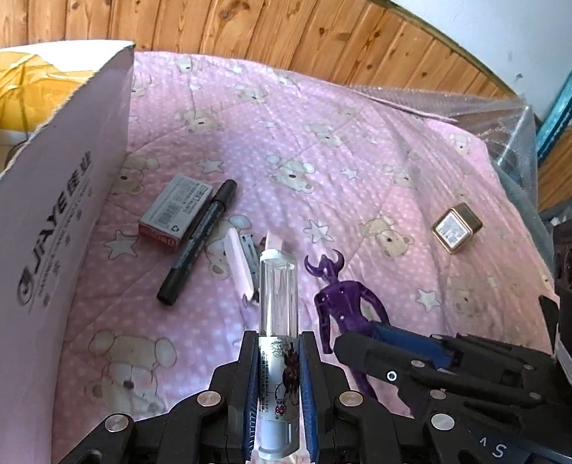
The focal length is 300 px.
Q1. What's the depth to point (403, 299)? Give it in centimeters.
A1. 26.9 cm

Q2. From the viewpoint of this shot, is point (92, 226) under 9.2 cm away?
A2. no

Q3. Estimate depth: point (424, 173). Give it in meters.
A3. 0.463 m

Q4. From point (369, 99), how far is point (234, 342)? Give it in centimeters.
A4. 60.0 cm

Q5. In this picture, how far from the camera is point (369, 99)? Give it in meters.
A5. 0.611 m

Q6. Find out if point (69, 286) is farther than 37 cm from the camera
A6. no

